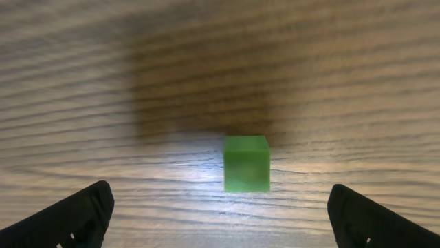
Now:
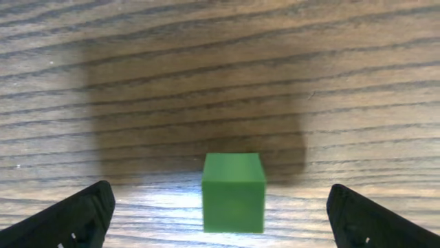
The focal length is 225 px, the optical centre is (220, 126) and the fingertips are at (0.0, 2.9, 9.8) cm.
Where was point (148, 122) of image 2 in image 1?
[180, 113]
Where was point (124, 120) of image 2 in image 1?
[162, 111]
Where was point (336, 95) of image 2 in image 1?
[323, 89]
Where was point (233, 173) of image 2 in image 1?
[246, 145]
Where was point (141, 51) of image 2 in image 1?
[176, 59]
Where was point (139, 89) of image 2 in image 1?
[175, 88]
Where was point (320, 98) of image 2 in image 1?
[311, 91]
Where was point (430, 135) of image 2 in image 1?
[399, 119]
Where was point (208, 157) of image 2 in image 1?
[227, 137]
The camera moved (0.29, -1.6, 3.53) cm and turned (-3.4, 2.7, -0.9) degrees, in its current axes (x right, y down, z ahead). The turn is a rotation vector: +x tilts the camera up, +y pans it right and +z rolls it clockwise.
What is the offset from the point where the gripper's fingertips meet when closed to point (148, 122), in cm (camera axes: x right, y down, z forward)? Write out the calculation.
Same point in image 1: (180, 113)
Lens distortion: small
Without the rotation = (180, 113) rotated by (3.4, -2.7, 0.9) degrees = (169, 99)
Parallax in y = 99 - 122 = -23 px
Pixels from centre = 99 - 126 = -27 px
Depth = (focal length · move down - pixels from centre · move ahead) / parallax = (225 · (-1.6) - (-27) · 3.53) / (-23) = (-360 - (-95.31)) / (-23) = -264.69 / (-23) = 11.5 cm
Right of the camera = (x - centre x) · depth / focal length = (148 - 220) · 11.5 / 225 = -3.7 cm
Down from the camera = (y - centre y) · depth / focal length = (122 - 126) · 11.5 / 225 = -0.2 cm
Offset = (right, down, depth) - fingertips = (-3.7, -0.2, 11.5) - (0.0, 2.9, 9.8) = (-3.7, -3.1, 1.7) cm
If I closed now, would that point be between the fingertips? no
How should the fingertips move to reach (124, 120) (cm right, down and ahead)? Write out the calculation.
Same point in image 1: (162, 111)
Lens distortion: small
Without the rotation = (162, 111) rotated by (3.4, -2.7, 0.9) degrees = (151, 96)
Parallax in x = 151 - 124 = 27 px
Pixels from centre = 151 - 220 = -69 px
Depth = (focal length · move right - pixels from centre · move ahead) / parallax = (225 · 0.29 - (-69) · 3.53) / 27 = (65.25 - (-243.57)) / 27 = 308.82 / 27 = 11.4 cm
Right of the camera = (x - centre x) · depth / focal length = (124 - 220) · 11.4 / 225 = -4.9 cm
Down from the camera = (y - centre y) · depth / focal length = (120 - 126) · 11.4 / 225 = -0.3 cm
Offset = (right, down, depth) - fingertips = (-4.9, -0.3, 11.4) - (0.0, 2.9, 9.8) = (-4.9, -3.2, 1.6) cm
If I closed now, would that point be between the fingertips? no
